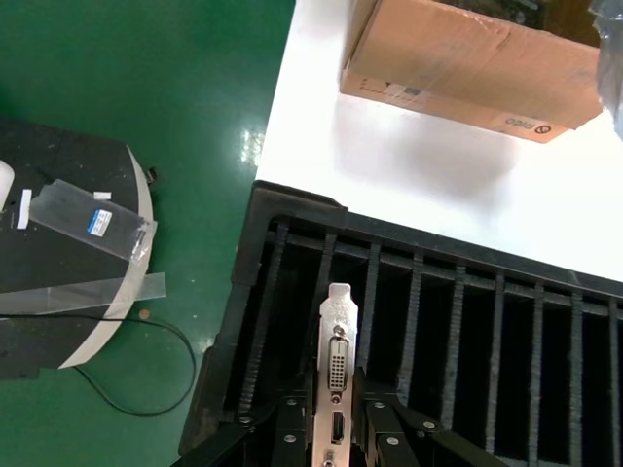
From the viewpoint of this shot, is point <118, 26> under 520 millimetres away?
no

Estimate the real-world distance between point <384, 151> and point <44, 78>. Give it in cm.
114.2 centimetres

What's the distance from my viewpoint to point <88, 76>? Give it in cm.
114.1 centimetres

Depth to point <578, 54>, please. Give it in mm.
382 millimetres

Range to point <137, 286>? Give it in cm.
82.2 centimetres

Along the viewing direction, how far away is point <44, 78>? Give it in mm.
1116 millimetres

